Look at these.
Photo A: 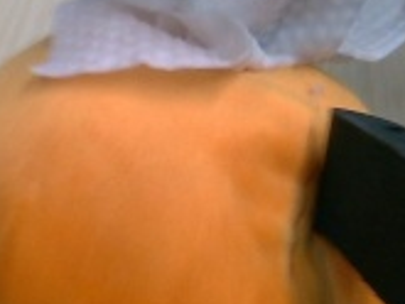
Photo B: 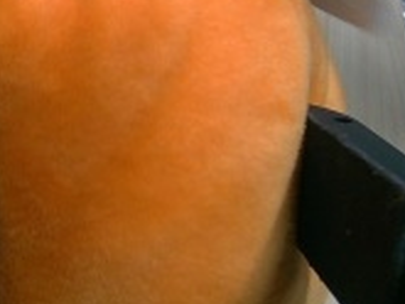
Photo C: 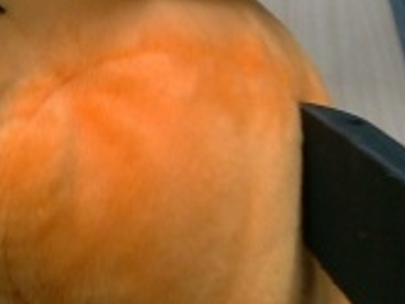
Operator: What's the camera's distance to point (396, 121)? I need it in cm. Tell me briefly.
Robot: About 24.4 cm.
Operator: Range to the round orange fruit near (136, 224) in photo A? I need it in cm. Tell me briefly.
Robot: 8.2 cm from the camera.
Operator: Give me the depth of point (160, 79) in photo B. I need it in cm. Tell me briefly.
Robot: About 7.8 cm from the camera.
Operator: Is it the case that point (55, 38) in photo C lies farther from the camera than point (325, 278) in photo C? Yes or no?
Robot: no
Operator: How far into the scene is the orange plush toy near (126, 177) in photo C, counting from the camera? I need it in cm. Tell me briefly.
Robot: I'd say 7.4 cm.
